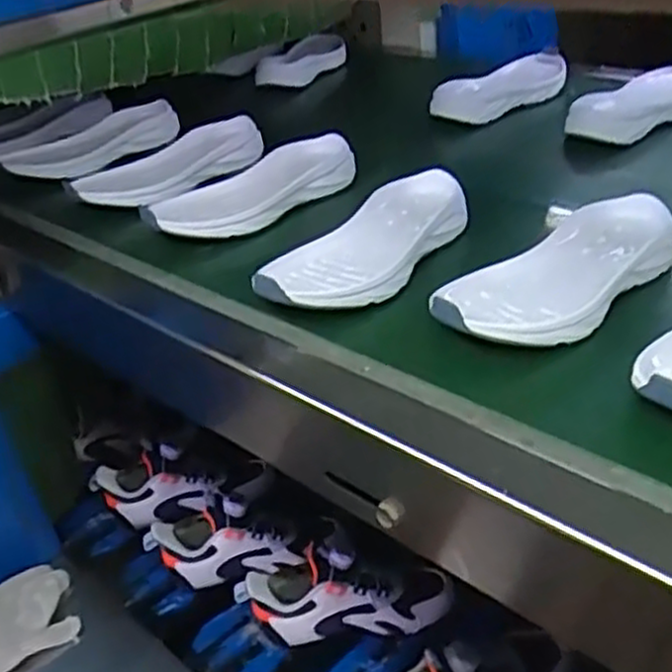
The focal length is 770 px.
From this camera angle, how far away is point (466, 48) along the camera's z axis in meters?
1.165

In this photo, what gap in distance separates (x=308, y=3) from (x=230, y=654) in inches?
29.80

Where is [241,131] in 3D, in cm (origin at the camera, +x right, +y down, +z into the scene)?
(-9.7, -21.1, 80.3)

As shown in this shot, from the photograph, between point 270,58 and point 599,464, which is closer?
point 599,464

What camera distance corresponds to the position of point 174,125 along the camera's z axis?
0.886m

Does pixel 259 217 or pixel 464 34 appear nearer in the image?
pixel 259 217

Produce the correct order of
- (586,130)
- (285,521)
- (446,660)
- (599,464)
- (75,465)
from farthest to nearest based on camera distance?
(75,465)
(285,521)
(586,130)
(446,660)
(599,464)

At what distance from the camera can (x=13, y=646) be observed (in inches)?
30.42

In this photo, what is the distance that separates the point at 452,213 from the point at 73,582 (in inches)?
23.52

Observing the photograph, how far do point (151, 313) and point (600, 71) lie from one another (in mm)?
653

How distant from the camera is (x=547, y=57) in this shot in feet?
3.017

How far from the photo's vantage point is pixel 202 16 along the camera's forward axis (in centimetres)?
84.1

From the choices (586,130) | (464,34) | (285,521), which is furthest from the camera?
(464,34)

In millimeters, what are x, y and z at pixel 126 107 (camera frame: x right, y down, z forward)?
(-245, -267, 911)

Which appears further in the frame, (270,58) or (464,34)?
(464,34)

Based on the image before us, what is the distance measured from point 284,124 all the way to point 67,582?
0.601 meters

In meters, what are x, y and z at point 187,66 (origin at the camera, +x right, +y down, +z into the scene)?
(-0.168, -0.304, 0.881)

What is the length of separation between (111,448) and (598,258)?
72.4 cm

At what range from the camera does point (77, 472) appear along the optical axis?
3.399ft

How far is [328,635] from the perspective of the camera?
0.779 meters

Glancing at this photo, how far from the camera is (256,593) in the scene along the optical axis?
75.5 cm

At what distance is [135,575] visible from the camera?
0.881 m

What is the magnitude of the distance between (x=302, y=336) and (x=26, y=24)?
0.433 metres
